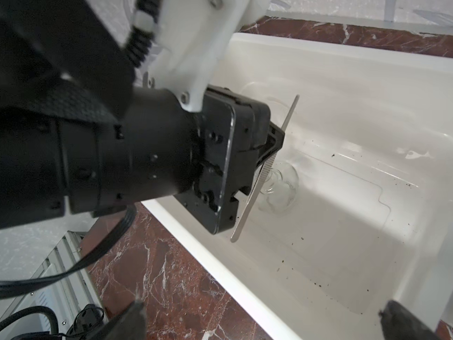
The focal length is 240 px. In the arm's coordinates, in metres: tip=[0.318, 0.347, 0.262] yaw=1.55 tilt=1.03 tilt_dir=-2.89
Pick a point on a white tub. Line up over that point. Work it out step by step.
White tub: pixel (403, 135)
Going straight down, the gripper lands at: (339, 312)
Error right in the picture: about 0.108 m
Error up in the picture: about 0.164 m
Picture right, in the arm's axes = (cos(yaw), sin(yaw)) = (cos(1.55), sin(1.55)) = (0.021, 1.000)
Picture up, in the arm's axes = (-sin(yaw), cos(yaw)) = (-1.000, 0.021)
Move = error right * picture right + error up * picture up = 0.108 * (0.021, 1.000) + 0.164 * (-1.000, 0.021) = (-0.162, 0.111) m
New position = tip + move = (0.318, 0.347) + (-0.162, 0.111) = (0.156, 0.458) m
Length of the move = sqrt((-0.162)^2 + 0.111^2) = 0.196 m
Lined up before the move (within 0.02 m)? 0.196 >= 0.02, so no
